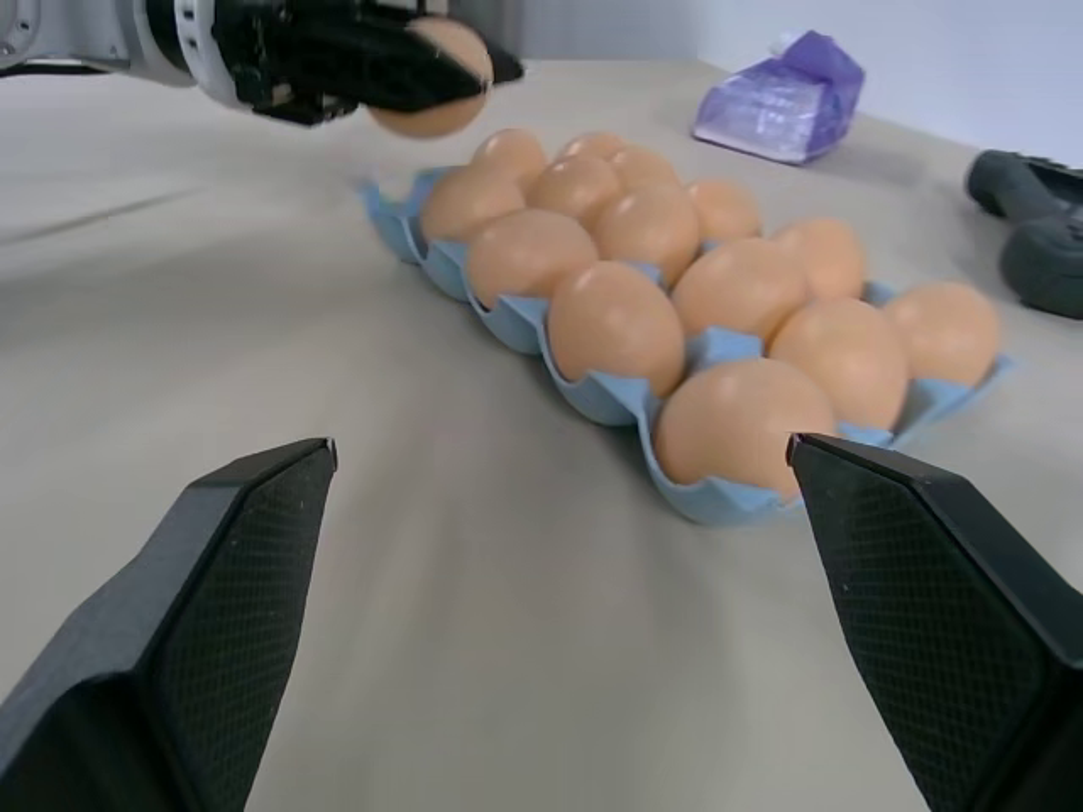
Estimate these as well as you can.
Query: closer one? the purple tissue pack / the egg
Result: The egg.
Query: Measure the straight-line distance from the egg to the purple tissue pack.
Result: 379 millimeters.
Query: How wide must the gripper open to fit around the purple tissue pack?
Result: 91 millimeters.
